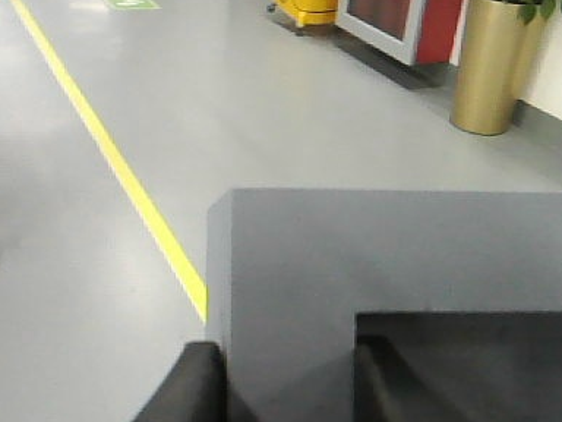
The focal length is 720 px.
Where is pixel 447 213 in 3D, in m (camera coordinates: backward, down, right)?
(-0.116, 0.000, 0.027)

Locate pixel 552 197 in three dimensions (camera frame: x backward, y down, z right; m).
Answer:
(-0.119, -0.002, 0.045)

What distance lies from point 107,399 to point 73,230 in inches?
26.61

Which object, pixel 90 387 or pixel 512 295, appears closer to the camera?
pixel 512 295

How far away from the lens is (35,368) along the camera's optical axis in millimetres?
1551

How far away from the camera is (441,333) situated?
12.6cm

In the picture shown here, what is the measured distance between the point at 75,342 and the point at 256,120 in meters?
1.47

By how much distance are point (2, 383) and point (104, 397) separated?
213mm

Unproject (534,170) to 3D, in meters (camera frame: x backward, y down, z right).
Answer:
(-2.705, -0.151, 0.951)

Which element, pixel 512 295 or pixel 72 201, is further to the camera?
pixel 72 201

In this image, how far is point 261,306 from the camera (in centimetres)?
11.2

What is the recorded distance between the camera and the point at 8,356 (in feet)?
5.17

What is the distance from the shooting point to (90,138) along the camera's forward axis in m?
2.59

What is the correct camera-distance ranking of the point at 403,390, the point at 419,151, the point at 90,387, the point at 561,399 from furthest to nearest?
the point at 419,151
the point at 90,387
the point at 561,399
the point at 403,390

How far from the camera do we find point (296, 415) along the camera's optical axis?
0.11 metres

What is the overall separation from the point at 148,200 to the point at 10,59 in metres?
1.43

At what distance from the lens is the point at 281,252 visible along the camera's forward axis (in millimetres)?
113

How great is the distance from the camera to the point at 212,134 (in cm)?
273.3

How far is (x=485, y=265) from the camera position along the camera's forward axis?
4.60 inches

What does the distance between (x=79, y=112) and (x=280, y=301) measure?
280.5cm

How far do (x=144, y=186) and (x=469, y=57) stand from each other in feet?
4.69

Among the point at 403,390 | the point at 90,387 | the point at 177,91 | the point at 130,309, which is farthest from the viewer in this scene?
the point at 177,91

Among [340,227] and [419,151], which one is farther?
[419,151]
